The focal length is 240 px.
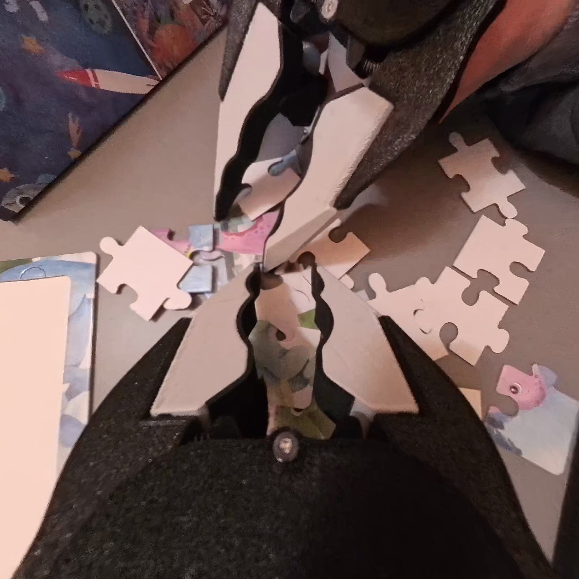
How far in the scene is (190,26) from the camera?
0.613 ft

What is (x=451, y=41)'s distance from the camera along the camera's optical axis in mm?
72

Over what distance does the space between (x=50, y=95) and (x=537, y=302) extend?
1.096 ft

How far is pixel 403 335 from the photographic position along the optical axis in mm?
86

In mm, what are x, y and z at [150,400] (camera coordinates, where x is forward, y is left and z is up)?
(64, 37, -29)

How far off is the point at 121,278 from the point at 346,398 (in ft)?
0.521

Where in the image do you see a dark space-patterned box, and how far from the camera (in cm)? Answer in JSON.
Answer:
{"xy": [62, 94], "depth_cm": 15.3}

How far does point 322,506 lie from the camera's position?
4.3 centimetres

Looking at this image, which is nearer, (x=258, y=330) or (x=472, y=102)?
(x=258, y=330)

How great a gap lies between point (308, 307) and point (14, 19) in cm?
22.1

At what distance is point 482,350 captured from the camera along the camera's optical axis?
150mm

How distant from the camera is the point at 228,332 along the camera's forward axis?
0.282ft

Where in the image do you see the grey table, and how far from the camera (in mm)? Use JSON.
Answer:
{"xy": [156, 162], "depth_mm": 177}

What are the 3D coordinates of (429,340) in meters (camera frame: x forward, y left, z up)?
(0.152, -0.087, -0.032)

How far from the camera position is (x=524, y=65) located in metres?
0.116

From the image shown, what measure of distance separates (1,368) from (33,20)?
197 mm

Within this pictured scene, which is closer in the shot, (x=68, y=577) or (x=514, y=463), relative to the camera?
(x=68, y=577)

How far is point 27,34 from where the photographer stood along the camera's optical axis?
5.24 inches

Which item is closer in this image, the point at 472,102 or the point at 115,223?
the point at 115,223
